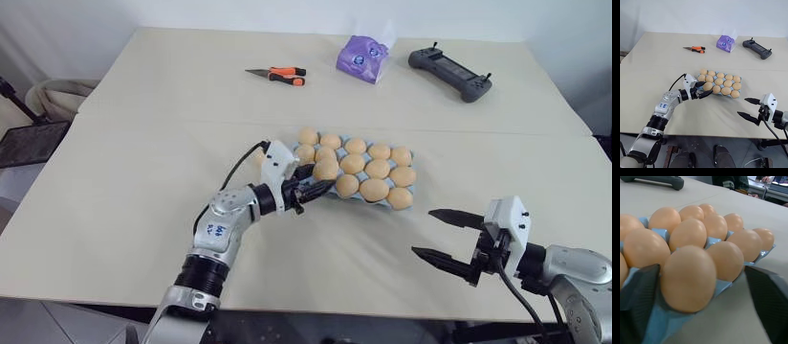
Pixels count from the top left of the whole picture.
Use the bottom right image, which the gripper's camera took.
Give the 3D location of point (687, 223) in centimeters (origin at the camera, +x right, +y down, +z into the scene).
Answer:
(-2.0, -4.3, 16.0)

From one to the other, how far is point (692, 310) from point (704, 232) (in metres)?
0.102

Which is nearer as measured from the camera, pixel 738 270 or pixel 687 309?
pixel 687 309

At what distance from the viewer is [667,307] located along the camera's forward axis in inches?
3.50

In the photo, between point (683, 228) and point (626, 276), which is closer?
point (626, 276)

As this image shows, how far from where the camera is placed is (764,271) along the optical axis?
84 millimetres

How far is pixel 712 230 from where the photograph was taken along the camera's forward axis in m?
0.189

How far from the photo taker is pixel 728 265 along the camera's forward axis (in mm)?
121

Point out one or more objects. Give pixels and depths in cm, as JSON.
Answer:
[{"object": "egg", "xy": [688, 277], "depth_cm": 8.2}]

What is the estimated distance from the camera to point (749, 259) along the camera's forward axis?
0.171 meters

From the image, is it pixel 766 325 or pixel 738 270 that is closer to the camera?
pixel 766 325

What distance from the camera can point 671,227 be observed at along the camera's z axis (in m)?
0.172

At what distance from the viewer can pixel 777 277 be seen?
0.253 ft

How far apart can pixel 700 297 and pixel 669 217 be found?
122 millimetres

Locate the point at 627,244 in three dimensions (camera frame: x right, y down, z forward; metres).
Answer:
(-0.064, -0.013, 0.109)

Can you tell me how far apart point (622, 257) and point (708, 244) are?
3.76 inches

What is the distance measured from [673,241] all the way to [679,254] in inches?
2.80

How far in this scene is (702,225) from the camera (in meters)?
0.168
